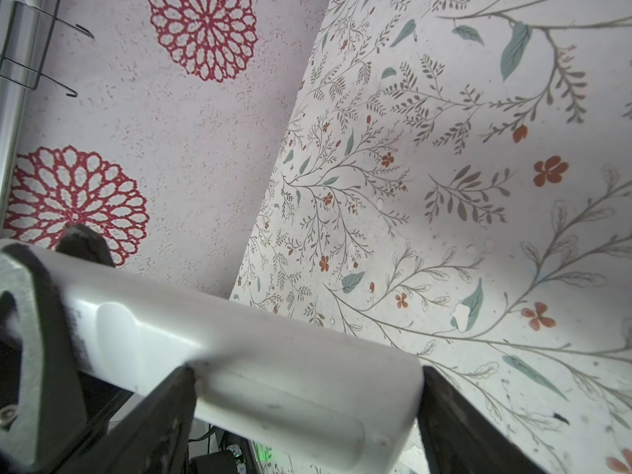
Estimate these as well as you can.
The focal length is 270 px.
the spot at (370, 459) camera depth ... 8 centimetres.
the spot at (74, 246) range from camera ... 11 centimetres.
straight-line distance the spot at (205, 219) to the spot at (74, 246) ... 44 centimetres.
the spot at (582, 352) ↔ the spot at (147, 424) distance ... 19 centimetres.
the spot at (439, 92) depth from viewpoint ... 23 centimetres.
